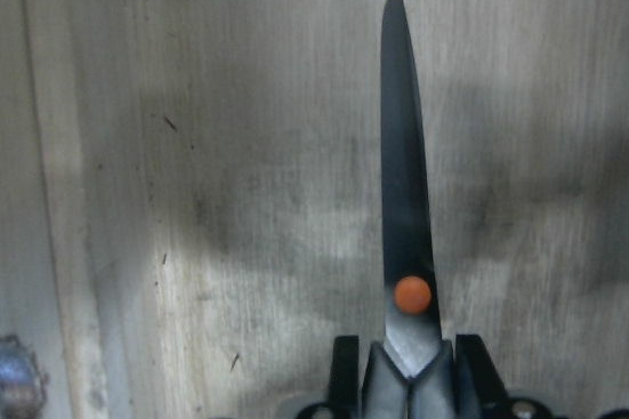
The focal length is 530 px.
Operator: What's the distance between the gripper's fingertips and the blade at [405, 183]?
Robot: 5.9 centimeters
